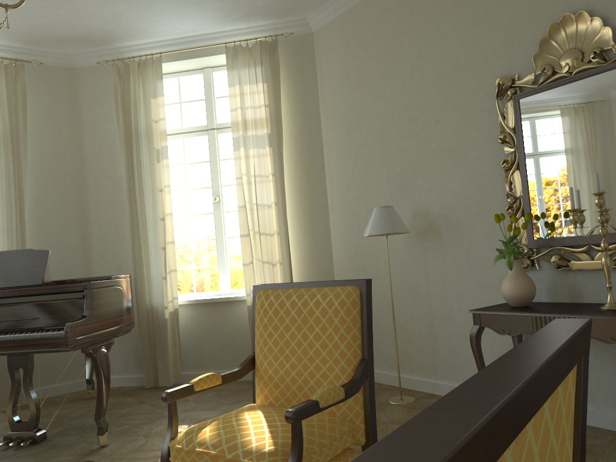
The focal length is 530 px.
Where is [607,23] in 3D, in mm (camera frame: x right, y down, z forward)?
(1782, -1237, 3176)

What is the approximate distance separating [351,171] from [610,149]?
238 centimetres

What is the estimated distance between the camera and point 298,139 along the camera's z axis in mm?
5463

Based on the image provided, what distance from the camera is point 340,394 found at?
1.95m

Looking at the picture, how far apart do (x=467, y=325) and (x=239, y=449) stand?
8.66 feet

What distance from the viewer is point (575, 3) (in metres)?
3.32

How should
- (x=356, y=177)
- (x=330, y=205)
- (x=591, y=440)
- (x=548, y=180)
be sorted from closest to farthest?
(x=591, y=440), (x=548, y=180), (x=356, y=177), (x=330, y=205)

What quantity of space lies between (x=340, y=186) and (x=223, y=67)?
78.6 inches

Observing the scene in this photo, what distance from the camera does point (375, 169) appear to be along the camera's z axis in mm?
4826

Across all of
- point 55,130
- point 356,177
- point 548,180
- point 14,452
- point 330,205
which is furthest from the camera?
point 55,130

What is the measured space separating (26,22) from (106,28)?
0.70m

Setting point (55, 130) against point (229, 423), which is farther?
point (55, 130)

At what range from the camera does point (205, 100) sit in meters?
5.95

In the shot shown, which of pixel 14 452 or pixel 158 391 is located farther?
pixel 158 391

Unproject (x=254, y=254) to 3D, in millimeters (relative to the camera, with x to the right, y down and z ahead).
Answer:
(-541, 241, 5417)

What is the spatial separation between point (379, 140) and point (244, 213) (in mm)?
1533

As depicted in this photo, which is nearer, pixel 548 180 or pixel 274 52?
pixel 548 180

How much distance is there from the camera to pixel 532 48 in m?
3.57

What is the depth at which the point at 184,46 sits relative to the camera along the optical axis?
222 inches

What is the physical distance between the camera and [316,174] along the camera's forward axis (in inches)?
213

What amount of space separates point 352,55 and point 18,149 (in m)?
3.41

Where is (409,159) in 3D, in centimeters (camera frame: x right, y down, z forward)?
(86, -60, 448)

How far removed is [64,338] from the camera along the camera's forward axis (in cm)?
345
